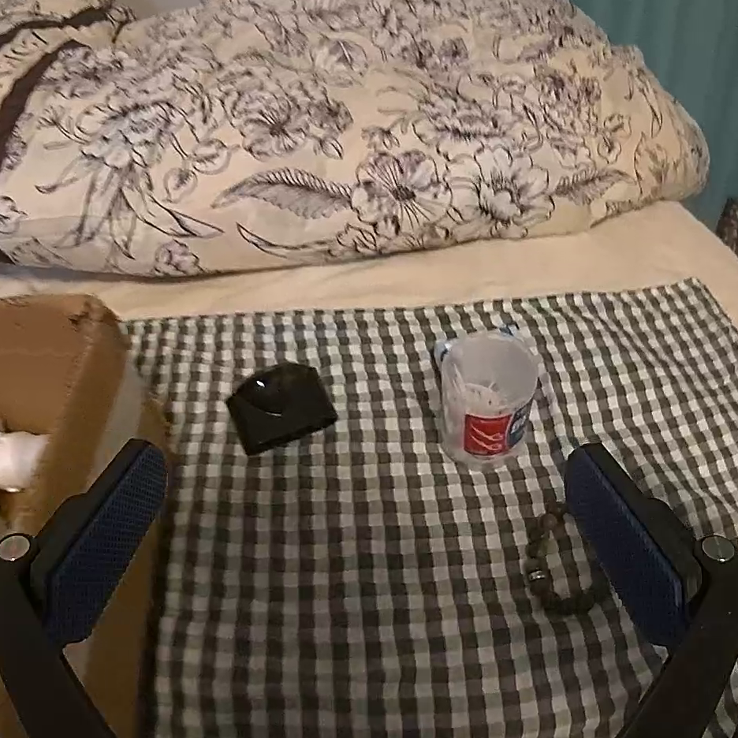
Input: Which one's nearer, the cardboard box or the small black case?
Output: The cardboard box is in front.
Input: how far between the cardboard box at (38, 363) and the small black case at (279, 405)
Use cm. Round it.
Output: That's roughly 17 cm.
Input: What width must the gripper clear to close on the small black case? Use cm. Round it.
Output: Around 7 cm across.
